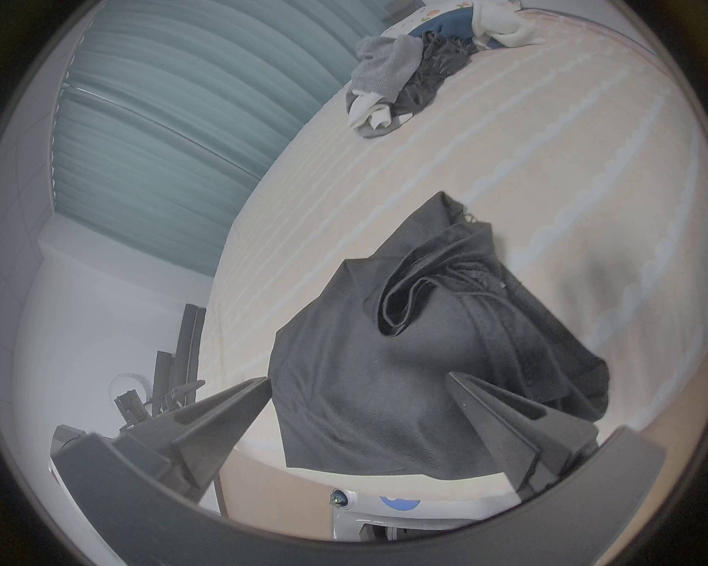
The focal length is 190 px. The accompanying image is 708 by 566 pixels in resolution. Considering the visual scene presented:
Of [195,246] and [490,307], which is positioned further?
[195,246]

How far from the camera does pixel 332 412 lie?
150 millimetres

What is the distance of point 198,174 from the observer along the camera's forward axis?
1.202 m

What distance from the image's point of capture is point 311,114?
3.600 ft

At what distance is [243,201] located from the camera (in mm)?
1553

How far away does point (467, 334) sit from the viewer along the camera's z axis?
0.374 ft

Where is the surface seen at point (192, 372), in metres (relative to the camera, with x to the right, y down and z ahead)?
(-1.731, 0.960, 1.558)

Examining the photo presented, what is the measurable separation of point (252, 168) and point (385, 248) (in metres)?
1.708

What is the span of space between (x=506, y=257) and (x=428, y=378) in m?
0.107

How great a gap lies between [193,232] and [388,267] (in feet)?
7.676

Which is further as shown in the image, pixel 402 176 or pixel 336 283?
pixel 402 176

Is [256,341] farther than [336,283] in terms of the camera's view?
Yes

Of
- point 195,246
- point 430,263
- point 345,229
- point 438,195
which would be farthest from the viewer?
point 195,246

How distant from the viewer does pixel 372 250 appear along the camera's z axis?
21.9 cm

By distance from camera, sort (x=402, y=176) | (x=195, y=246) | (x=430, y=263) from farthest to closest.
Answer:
(x=195, y=246) → (x=402, y=176) → (x=430, y=263)

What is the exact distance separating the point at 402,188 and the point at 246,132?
62.36 inches

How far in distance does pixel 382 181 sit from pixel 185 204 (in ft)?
6.784

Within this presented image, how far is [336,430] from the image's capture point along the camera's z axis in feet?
0.472

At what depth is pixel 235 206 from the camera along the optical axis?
1569 millimetres

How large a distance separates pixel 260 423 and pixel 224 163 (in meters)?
1.783

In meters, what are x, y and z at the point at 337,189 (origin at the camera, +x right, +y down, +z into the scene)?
(-0.028, -0.168, 0.324)

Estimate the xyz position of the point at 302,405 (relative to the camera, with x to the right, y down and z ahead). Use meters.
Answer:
(-0.055, 0.131, 0.180)

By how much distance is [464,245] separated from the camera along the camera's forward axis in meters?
0.121
